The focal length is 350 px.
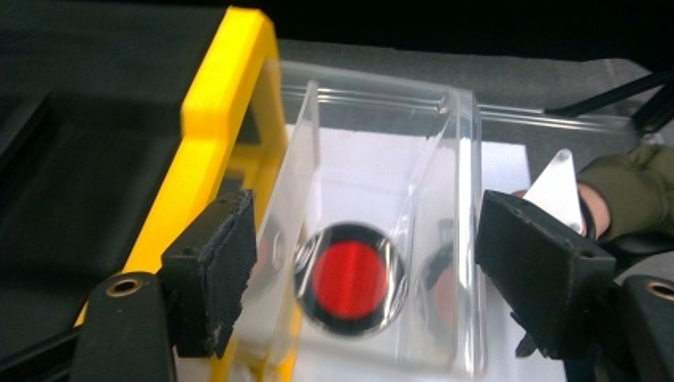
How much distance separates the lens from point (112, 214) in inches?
4.16

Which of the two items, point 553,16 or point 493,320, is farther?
point 553,16

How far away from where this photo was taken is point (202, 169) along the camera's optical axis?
0.115 metres

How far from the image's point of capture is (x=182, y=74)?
0.126 m

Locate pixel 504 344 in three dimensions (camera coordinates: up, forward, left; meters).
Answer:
(-0.166, 0.373, -0.182)

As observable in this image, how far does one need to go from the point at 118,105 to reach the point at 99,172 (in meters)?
0.025

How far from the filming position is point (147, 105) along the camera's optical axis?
4.71 inches

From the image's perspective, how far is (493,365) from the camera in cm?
36.4

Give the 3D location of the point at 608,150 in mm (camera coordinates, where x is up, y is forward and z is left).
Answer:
(160, 1339, -1060)

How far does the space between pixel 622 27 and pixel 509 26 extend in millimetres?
407

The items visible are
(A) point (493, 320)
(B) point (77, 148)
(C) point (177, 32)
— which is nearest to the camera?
(B) point (77, 148)

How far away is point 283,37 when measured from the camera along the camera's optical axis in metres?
1.407

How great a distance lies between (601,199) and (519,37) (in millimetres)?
1231

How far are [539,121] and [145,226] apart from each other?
63.21 inches

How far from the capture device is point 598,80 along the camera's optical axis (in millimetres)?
1499

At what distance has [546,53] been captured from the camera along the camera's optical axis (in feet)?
4.514

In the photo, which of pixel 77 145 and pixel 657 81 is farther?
pixel 657 81

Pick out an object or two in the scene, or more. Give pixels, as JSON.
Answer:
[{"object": "red disc", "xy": [350, 276]}, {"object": "pulled-out clear drawer", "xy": [445, 239]}]
